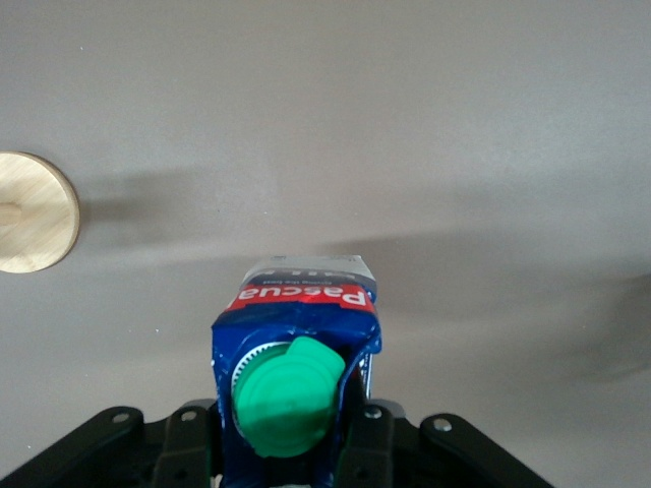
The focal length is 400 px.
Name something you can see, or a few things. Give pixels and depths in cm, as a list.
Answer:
- carton (300, 305): 12.7 cm

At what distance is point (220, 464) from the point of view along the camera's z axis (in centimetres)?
8.9

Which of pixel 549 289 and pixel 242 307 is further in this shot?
pixel 549 289

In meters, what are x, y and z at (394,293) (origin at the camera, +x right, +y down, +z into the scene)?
(0.071, 0.049, 0.426)

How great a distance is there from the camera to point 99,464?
0.096m

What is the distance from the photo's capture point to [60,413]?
44.1 cm

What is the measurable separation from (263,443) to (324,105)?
0.350m

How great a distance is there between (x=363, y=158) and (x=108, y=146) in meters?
0.261

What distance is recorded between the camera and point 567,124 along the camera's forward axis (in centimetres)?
40.3

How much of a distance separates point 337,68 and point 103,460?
38.1 cm

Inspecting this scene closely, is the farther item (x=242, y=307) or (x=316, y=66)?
(x=316, y=66)

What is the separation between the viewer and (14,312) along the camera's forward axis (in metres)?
0.424

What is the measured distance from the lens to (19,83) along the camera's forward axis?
390 millimetres

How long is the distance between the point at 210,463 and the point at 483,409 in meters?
0.432

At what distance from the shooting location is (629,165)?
0.410 m

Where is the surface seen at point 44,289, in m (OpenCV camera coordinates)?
(-0.306, 0.044, 0.420)

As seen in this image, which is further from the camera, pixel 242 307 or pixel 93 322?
pixel 93 322

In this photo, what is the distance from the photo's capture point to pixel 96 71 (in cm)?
38.9
